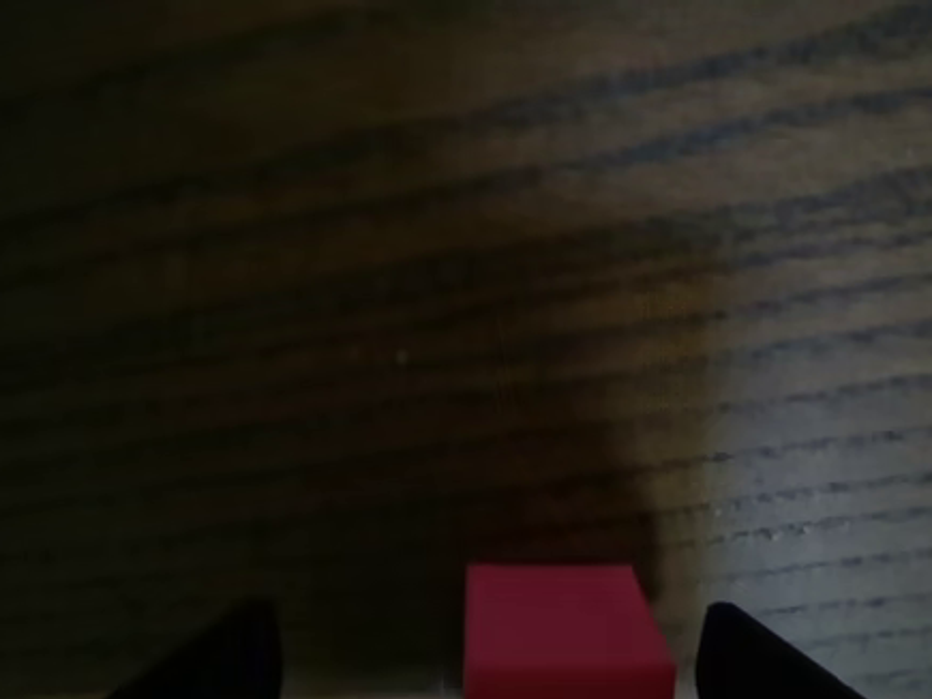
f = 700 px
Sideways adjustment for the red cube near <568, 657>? 11 mm to the right
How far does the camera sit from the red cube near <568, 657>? about 80 mm
